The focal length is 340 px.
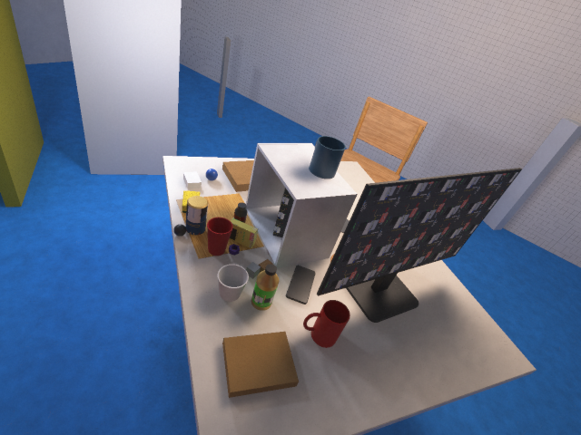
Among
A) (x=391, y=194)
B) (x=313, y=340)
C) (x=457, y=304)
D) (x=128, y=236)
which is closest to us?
(x=391, y=194)

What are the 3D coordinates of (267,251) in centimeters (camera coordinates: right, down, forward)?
(-7.9, 11.5, 113.9)

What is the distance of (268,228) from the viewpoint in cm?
121.9

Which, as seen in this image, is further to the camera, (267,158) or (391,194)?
(267,158)

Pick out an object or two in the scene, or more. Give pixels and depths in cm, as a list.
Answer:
- bottle (265, 288): 89.7 cm
- block (192, 180): 130.4 cm
- mug (327, 157): 99.4 cm
- box (243, 233): 110.9 cm

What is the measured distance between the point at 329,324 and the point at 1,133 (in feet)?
6.186

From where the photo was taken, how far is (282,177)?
991mm

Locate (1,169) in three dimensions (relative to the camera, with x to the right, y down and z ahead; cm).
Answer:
(-149.9, -25.2, 174.0)

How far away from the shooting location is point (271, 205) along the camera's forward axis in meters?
1.323

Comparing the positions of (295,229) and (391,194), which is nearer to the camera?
(391,194)

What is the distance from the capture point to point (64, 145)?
8.025 feet

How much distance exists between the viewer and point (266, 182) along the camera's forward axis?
1.234 metres

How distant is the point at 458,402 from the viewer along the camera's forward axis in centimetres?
161.6

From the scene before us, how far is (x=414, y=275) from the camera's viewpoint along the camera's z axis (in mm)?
1230

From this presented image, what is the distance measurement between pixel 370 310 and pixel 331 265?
0.309 meters

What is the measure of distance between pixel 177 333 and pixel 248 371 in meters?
0.892

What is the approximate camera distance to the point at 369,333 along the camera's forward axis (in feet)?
3.234

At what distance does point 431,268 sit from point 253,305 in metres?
0.722
